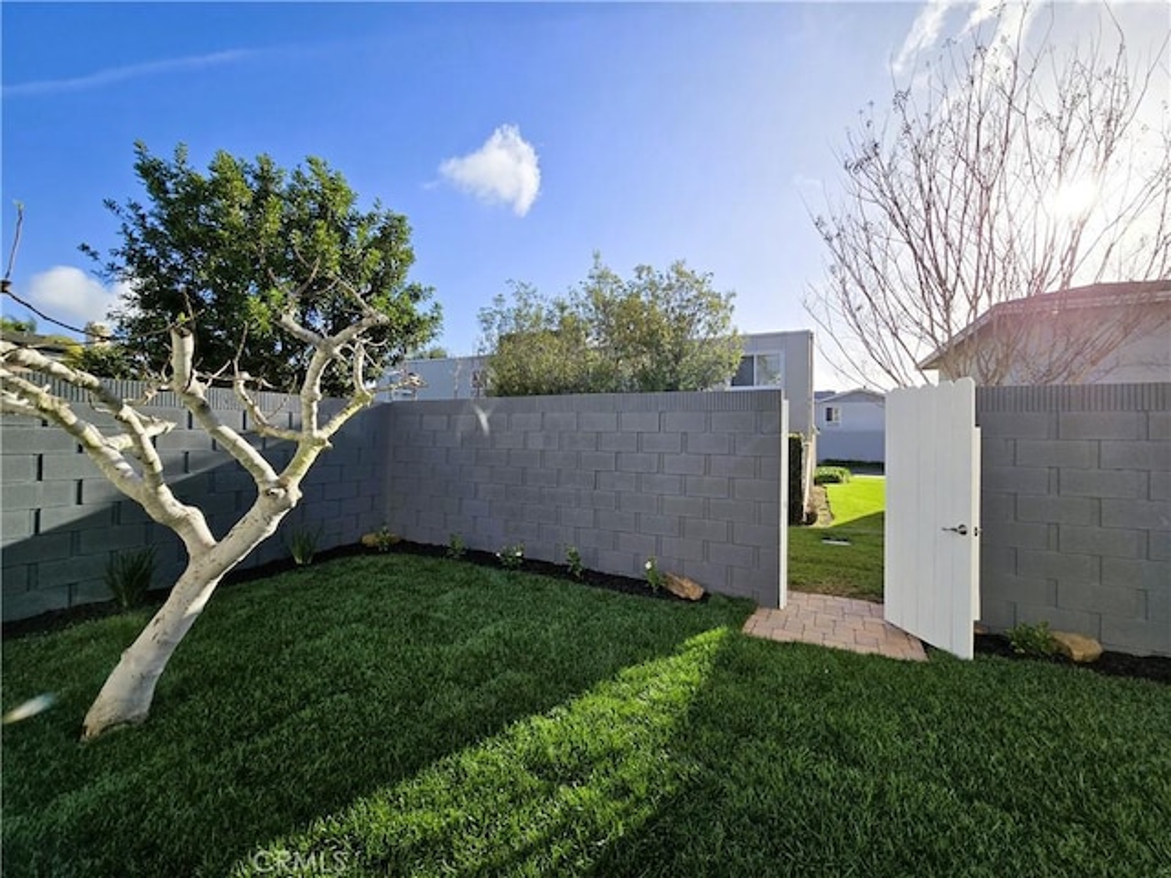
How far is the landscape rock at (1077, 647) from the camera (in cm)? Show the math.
Edges: (1052, 638), (1103, 650)
Real span ~ 35.4 cm
Span in pixels = sqrt((1103 - 1052)**2 + (650 - 638)**2) = 52 px
Focal length ~ 500 px
Distance from the camera = focal length * real span / span in pixels = 500 * 35.4 / 52 = 340.4 cm
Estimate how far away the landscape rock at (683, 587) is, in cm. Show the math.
Edges: (661, 581), (704, 594)
Real span ~ 42.9 cm
Span in pixels = sqrt((704 - 661)**2 + (594 - 581)**2) = 45 px
Distance from the camera = focal length * real span / span in pixels = 500 * 42.9 / 45 = 476.7 cm
